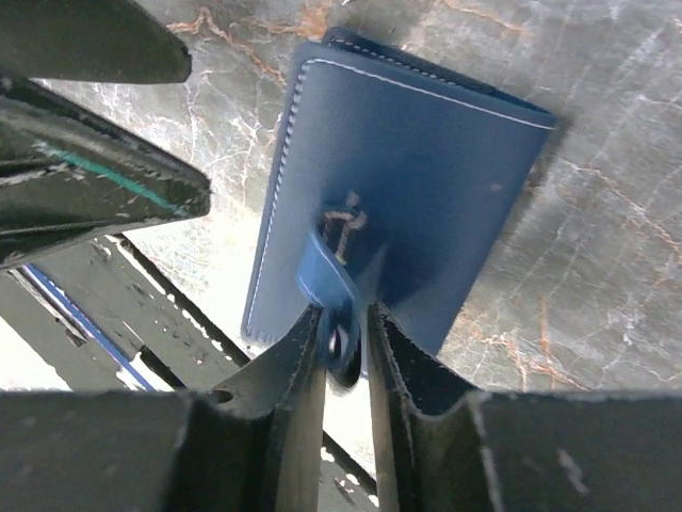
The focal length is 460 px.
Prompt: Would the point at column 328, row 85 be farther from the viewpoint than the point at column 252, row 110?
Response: No

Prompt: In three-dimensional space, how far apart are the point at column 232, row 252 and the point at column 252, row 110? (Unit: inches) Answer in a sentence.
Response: Measured point to point, the point at column 232, row 252 and the point at column 252, row 110 are 2.4 in apart.

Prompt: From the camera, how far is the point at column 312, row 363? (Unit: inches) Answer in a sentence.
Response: From the lens, the point at column 312, row 363 is about 3.8 in away.

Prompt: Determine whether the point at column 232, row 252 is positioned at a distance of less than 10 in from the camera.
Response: Yes

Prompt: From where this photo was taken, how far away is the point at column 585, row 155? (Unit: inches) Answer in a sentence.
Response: The z-distance from the camera to the point at column 585, row 155 is 5.4 in.

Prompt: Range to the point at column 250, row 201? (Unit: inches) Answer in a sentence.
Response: The point at column 250, row 201 lies at roughly 7.5 in from the camera.

